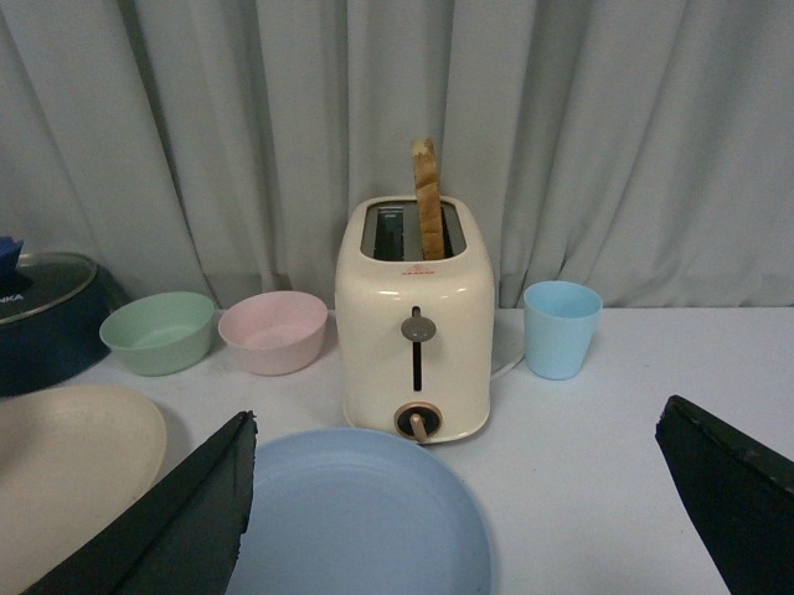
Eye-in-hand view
Determine the lateral and vertical displacement of the end effector required to align it with the blue plate seen at (360, 511) in the gripper's frame. [millimeters] Digits only. Positive means right and down.
-37, 252

How distant is the cream plate seen at (81, 446) from the gripper fingertips (millimeters)? Digits only.
449

Would a 500 mm advance of the TCP along its approach vector fall short of the toaster?
No.

Determine if the blue cup is positioned left of the end effector.
No.

Question for the scene: gripper goes 70 mm ahead in its facing direction — is the blue plate seen at (360, 511) still beyond it?
Yes.

Please estimate how far the blue cup lies ahead of the gripper tips along its pointing axis. [millimeters] Digits only.
320

